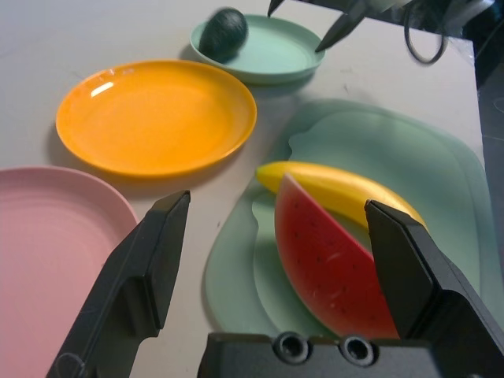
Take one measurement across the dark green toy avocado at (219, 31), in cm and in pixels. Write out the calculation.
Physical size ≈ 5.7 cm
Endpoints: (206, 22), (241, 47)
Size in the image = √((241 − 206)² + (47 − 22)²) = 43 px
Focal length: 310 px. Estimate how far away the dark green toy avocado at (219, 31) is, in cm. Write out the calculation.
Distance = focal length × physical size / size in the image = 310 × 5.7 / 43 = 41.1 cm
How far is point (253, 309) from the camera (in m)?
0.195
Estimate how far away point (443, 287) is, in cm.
7.7
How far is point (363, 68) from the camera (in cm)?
44.5
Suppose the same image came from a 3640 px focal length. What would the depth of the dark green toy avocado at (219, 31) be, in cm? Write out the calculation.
Distance = focal length × physical size / size in the image = 3640 × 5.7 / 43 = 482.5 cm
